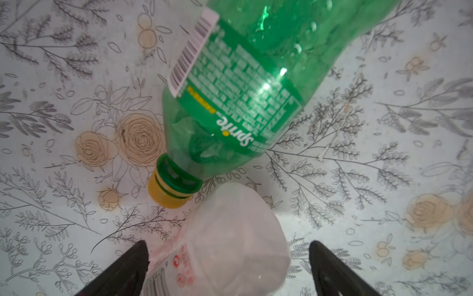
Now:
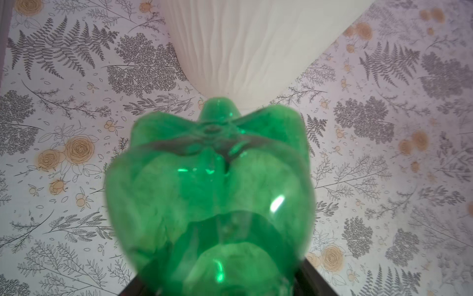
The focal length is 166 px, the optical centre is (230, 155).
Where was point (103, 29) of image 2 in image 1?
out of view
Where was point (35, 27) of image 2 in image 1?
out of view
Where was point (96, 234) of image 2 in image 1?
[12, 128]
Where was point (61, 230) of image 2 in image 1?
out of view
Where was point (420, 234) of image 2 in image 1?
out of view
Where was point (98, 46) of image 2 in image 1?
out of view
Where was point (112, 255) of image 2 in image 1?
[48, 164]
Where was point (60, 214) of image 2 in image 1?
out of view
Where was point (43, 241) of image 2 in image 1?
out of view
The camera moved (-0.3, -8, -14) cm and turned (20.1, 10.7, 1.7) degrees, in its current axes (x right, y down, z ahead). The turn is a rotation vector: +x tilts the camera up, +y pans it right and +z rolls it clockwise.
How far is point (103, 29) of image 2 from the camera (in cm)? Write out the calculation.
Same point in image 1: out of view, so can't triangulate
Depth by eye ≈ 27.6 cm
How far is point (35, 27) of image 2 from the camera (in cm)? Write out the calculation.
Same point in image 1: out of view, so can't triangulate
Depth by eye ≈ 26.2 cm
